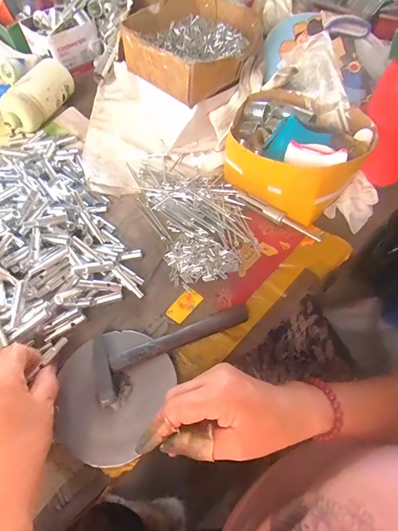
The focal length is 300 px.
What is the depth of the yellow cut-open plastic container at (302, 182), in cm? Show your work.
Opposite edges: (236, 113), (352, 180)
Actual span across the line of sight ~ 18.9 cm
Apparent span = sqrt((352 - 236)**2 + (180 - 113)**2) = 134 px
Distance = focal length * actual span / apparent span = 300 * 18.9 / 134 = 42.3 cm
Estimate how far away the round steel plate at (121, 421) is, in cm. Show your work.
Opposite edges: (114, 330), (114, 468)
Actual span across the line of sight ~ 14.1 cm
Apparent span = 468 - 330 = 138 px
Distance = focal length * actual span / apparent span = 300 * 14.1 / 138 = 30.7 cm
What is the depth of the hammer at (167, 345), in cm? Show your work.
Opposite edges: (97, 399), (246, 305)
Actual span across the line of sight ~ 19.4 cm
Apparent span = sqrt((246 - 97)**2 + (399 - 305)**2) = 176 px
Distance = focal length * actual span / apparent span = 300 * 19.4 / 176 = 33.1 cm
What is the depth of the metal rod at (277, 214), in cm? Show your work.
Opposite edges: (235, 194), (321, 242)
Actual span across the line of sight ~ 13.7 cm
Apparent span = sqrt((321 - 235)**2 + (242 - 194)**2) = 98 px
Distance = focal length * actual span / apparent span = 300 * 13.7 / 98 = 41.9 cm
